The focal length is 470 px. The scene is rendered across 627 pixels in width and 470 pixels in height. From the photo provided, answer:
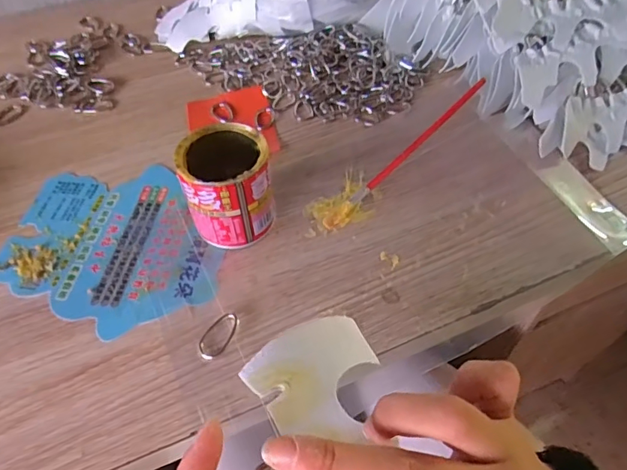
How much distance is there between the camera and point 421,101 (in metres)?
0.458

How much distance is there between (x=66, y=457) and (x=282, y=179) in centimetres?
24.9

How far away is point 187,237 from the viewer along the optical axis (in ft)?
1.214

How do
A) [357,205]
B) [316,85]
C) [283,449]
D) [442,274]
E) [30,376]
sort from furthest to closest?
[316,85] → [357,205] → [442,274] → [30,376] → [283,449]

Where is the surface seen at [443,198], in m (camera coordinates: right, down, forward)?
(0.108, -0.031, 0.392)

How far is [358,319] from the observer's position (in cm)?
32.7

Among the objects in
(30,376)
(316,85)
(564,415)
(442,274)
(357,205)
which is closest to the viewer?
(30,376)

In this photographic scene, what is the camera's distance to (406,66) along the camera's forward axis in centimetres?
49.1

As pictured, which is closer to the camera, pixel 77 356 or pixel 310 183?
pixel 77 356

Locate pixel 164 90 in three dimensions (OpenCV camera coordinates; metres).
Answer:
(-0.155, -0.150, 0.493)

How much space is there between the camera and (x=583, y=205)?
14.75 inches

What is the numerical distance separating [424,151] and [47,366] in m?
0.327

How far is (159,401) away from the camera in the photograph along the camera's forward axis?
290 mm

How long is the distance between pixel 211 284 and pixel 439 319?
16.3 centimetres

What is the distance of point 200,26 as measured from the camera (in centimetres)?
53.7

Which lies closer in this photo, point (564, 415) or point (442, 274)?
point (442, 274)

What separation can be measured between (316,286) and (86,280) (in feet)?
0.552

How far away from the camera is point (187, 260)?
14.02 inches

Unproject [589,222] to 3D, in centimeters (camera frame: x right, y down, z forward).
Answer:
(21.4, -1.0, 36.8)

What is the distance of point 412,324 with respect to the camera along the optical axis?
0.323 metres

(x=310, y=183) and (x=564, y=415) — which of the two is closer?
(x=310, y=183)

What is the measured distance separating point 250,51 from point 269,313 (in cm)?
31.9

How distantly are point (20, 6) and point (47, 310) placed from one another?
0.462 metres
